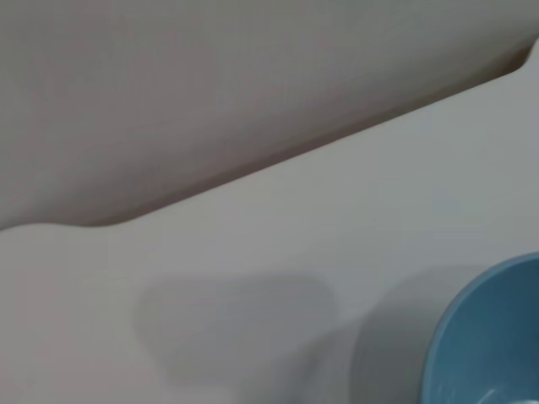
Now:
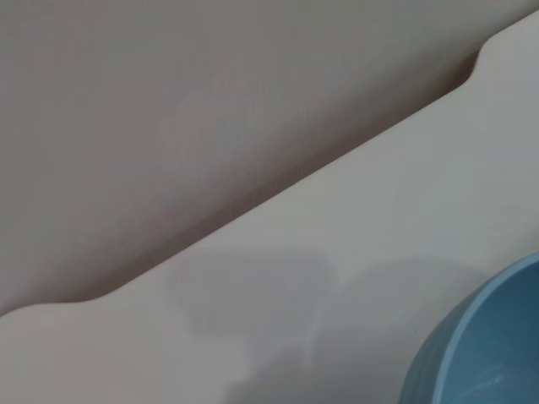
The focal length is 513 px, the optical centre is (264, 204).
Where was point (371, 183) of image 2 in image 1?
[414, 152]
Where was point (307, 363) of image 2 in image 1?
[330, 322]
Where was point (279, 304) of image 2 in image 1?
[305, 259]
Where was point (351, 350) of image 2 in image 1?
[381, 314]
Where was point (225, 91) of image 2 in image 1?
[281, 16]
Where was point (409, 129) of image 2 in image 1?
[457, 106]
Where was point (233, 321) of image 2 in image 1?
[254, 269]
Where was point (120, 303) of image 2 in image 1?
[133, 235]
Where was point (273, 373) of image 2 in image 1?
[292, 328]
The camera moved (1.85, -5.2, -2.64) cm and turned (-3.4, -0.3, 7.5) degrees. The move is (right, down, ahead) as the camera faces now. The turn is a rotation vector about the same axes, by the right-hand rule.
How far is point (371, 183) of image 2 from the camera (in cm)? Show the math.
In image 1: (414, 152)
Lens distortion: small
Without the rotation = (414, 152) rotated by (3.4, 0.3, -7.5) degrees = (408, 101)
Parallax in y = 101 − 183 = -82 px
Pixels from centre = 101 − 204 = -103 px
Depth = (focal length × move down − pixels from centre × move ahead) ÷ parallax = (513 × (-5.2) − (-103) × (-2.64)) ÷ (-82) = (-2667.6 − 271.92) ÷ (-82) = -2939.52 ÷ (-82) = 35.8 cm
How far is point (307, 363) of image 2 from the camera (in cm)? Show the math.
In image 1: (330, 322)
Lens distortion: small
Without the rotation = (330, 322) rotated by (3.4, 0.3, -7.5) degrees = (345, 281)
Parallax in y = 281 − 363 = -82 px
Pixels from centre = 281 − 204 = 77 px
Depth = (focal length × move down − pixels from centre × move ahead) ÷ parallax = (513 × (-5.2) − 77 × (-2.64)) ÷ (-82) = (-2667.6 − (-203.28)) ÷ (-82) = -2464.32 ÷ (-82) = 30.1 cm
